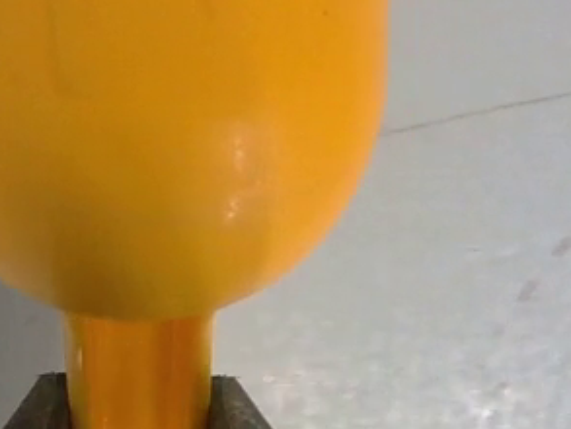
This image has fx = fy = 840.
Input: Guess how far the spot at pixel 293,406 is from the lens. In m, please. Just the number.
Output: 0.179
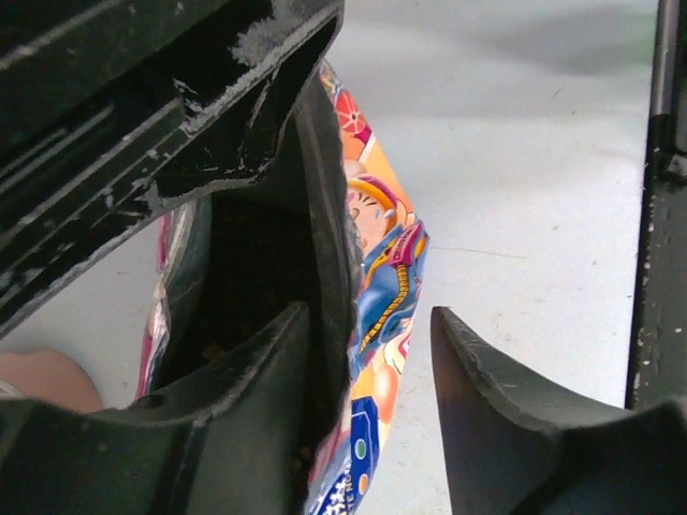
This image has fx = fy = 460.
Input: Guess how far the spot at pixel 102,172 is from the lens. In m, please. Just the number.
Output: 0.069
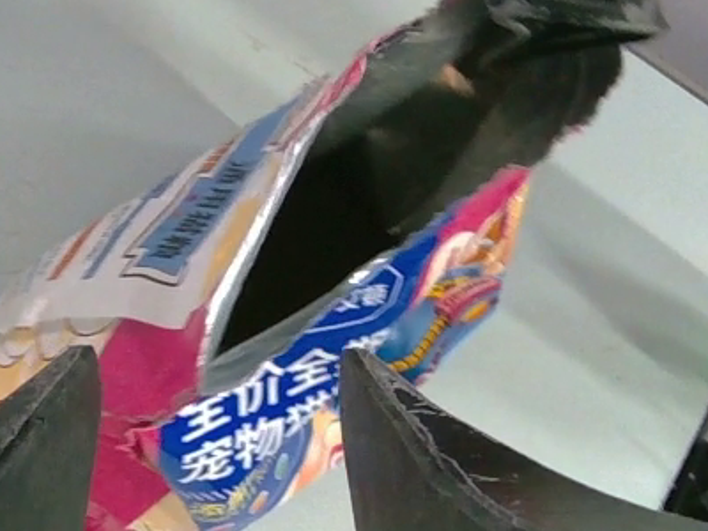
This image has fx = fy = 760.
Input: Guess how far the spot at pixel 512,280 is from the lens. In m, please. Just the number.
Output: 0.590
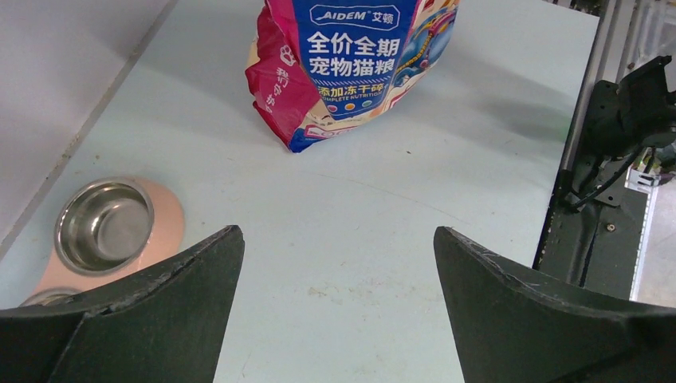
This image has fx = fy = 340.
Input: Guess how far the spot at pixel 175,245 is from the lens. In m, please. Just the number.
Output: 0.486
